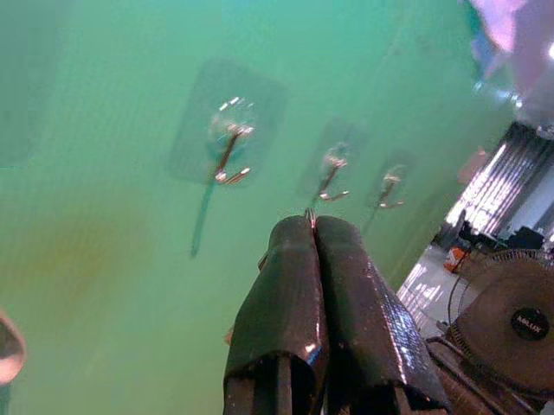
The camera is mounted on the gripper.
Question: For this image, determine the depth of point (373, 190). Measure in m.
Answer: Approximately 0.305 meters

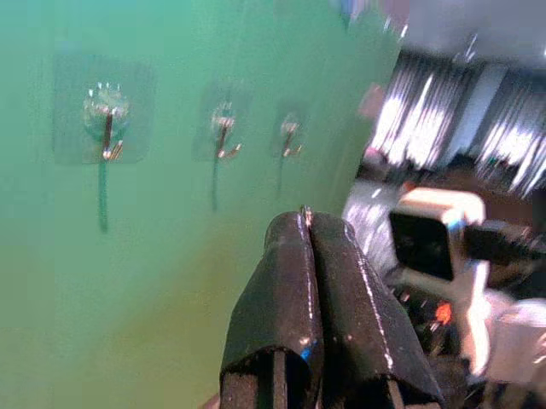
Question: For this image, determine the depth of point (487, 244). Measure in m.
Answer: Approximately 0.184 meters

